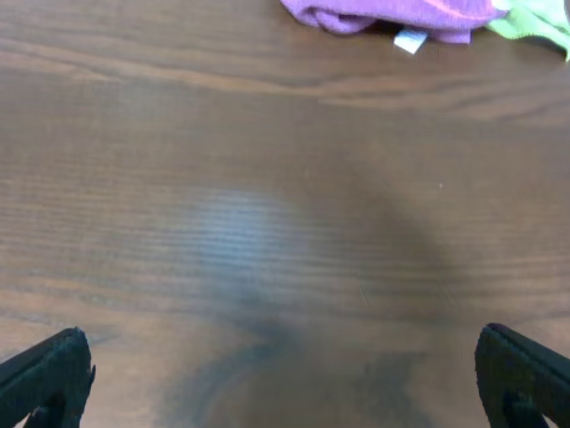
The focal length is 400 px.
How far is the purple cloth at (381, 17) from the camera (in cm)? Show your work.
Physical span ~ 17.6 cm
Endpoints: (295, 17), (498, 17)
Span in pixels = 498 - 295 = 203 px
Distance = focal length * physical span / span in pixels = 400 * 17.6 / 203 = 34.7 cm
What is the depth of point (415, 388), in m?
0.19
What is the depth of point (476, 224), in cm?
25.2
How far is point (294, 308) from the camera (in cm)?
20.9
